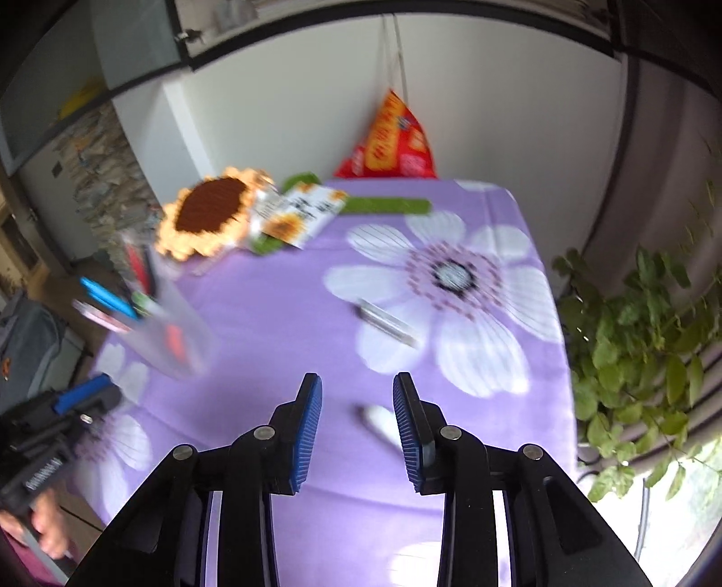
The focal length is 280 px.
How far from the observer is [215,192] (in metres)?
0.346

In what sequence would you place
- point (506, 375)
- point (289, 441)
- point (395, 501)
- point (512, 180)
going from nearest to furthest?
point (289, 441) → point (395, 501) → point (506, 375) → point (512, 180)

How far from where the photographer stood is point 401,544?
138 mm

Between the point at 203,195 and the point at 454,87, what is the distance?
516 mm

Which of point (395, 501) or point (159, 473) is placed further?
point (395, 501)

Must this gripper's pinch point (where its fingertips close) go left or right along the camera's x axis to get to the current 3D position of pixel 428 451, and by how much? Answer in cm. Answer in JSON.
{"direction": "right", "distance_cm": 1.9}

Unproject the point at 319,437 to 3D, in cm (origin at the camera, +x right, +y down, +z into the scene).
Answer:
(-3.0, 9.9, 19.7)

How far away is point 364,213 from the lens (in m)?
0.364

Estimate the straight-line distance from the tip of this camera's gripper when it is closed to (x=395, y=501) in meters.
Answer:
0.105

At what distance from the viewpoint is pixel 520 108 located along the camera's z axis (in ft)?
1.315

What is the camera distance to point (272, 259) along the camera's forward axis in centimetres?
33.4

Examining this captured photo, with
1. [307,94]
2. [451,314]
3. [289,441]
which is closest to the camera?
[289,441]

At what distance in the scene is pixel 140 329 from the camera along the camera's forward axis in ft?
0.563

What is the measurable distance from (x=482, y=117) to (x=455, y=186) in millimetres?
254

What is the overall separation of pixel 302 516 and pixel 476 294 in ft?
0.815

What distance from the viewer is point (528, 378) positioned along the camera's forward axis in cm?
19.7

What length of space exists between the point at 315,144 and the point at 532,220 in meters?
0.591

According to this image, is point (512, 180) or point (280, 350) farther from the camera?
point (512, 180)

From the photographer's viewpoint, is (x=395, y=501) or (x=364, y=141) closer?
(x=395, y=501)

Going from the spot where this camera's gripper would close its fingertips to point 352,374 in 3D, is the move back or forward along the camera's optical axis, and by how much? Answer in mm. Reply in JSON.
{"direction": "forward", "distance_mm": 99}

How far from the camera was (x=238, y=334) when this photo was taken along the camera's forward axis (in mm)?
270

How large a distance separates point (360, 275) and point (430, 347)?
0.111 meters

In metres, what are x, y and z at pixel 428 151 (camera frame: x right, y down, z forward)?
(0.122, -0.275, 0.422)

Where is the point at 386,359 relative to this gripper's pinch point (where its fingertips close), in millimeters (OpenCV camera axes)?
(23, 6, 103)

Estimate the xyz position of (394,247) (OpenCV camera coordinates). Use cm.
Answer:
(4.1, -7.2, 31.6)

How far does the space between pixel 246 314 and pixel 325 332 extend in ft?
0.319

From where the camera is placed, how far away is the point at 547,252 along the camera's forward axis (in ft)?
2.225
